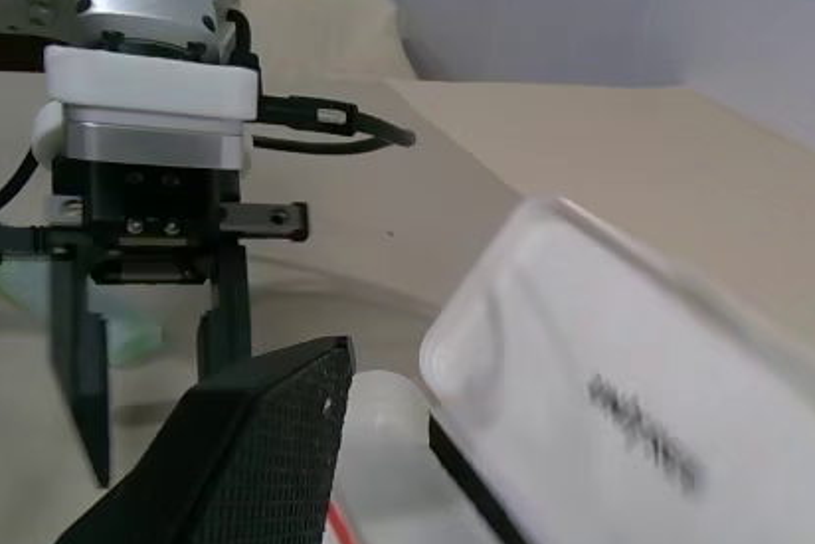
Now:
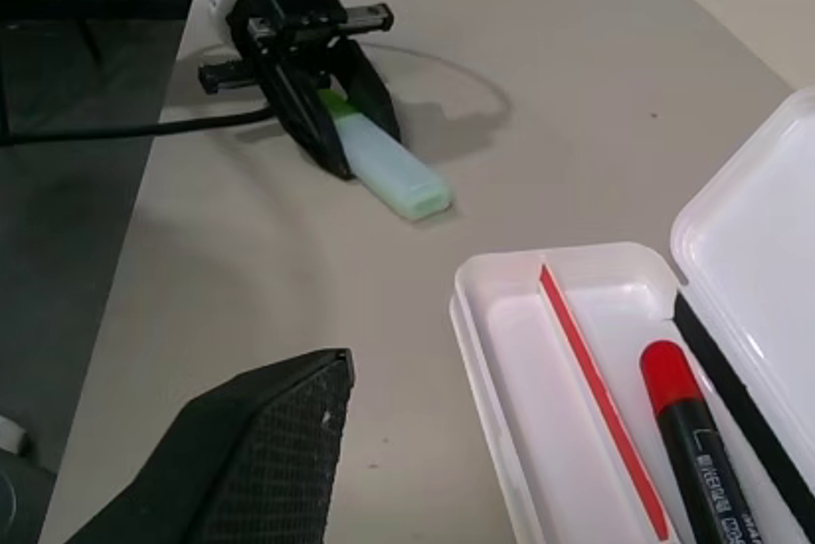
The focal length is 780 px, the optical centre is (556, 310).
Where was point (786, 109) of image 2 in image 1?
[518, 218]
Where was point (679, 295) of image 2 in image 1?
[432, 419]
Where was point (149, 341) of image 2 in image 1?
out of view
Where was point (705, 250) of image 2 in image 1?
[453, 367]
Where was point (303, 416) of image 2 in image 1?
on the gripper
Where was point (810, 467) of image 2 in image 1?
out of view
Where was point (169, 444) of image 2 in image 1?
on the gripper
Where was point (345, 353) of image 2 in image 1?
on the gripper
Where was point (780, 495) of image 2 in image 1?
out of view
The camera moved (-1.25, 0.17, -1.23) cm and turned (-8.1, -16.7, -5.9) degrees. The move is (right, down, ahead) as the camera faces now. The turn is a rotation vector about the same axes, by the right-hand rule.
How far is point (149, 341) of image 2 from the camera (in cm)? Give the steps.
Same point in image 1: out of view, so can't triangulate
Depth ≈ 29.7 cm
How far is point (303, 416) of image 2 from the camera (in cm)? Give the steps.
Same point in image 1: it moves with the camera, so can't triangulate
Depth ≈ 8.3 cm
